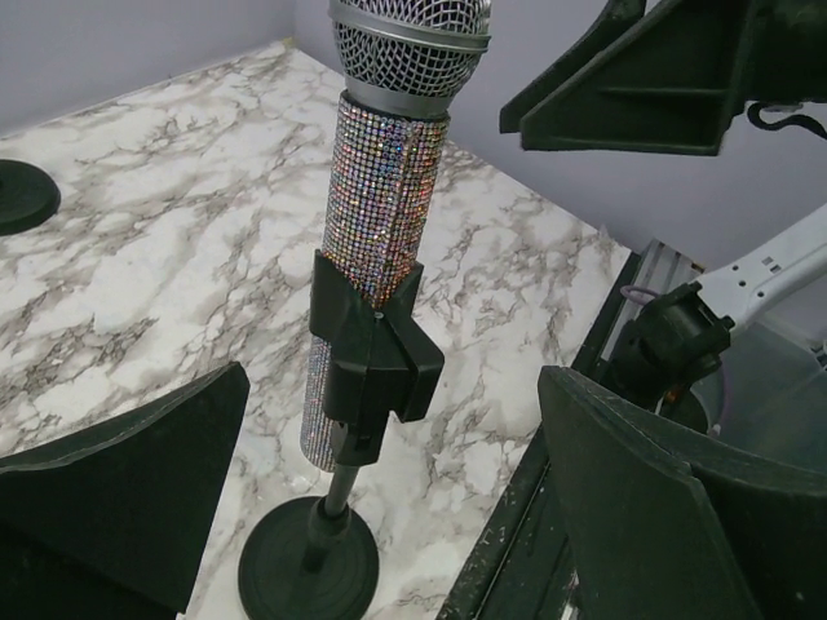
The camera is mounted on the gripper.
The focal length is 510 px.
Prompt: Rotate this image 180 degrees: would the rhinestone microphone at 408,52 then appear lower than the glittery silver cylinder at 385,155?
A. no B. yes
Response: B

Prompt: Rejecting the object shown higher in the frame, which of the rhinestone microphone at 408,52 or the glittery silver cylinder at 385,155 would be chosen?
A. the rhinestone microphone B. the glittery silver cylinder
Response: B

